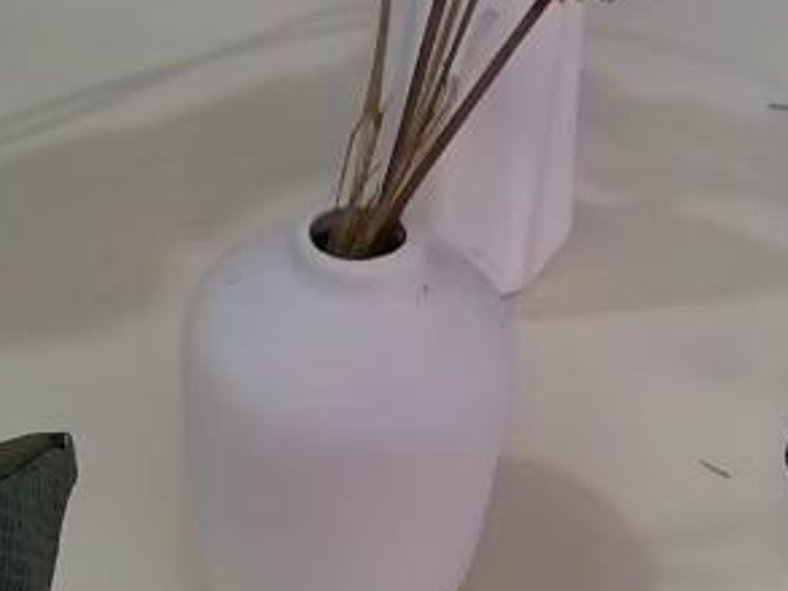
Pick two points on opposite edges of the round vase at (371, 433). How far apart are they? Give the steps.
Real size ~ 6.8 cm
Opposite edges: (184, 433), (504, 433)
Apparent size = 504 - 184 = 320 px
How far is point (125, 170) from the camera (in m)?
0.392
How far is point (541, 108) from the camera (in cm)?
30.9
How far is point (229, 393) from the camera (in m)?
0.208
